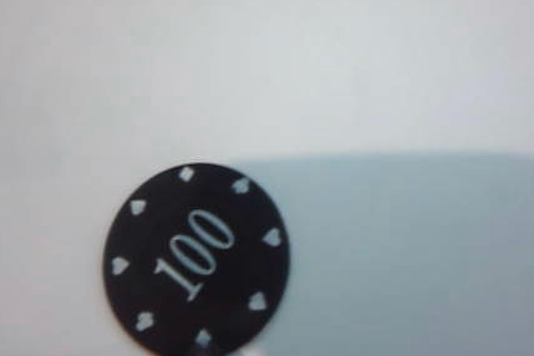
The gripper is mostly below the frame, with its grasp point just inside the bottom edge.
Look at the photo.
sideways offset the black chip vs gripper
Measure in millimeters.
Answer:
4 millimeters to the left.
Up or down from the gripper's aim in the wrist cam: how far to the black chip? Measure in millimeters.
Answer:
Shift 4 millimeters up to line up.
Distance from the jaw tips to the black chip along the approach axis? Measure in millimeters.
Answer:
About 20 millimeters along the axis.
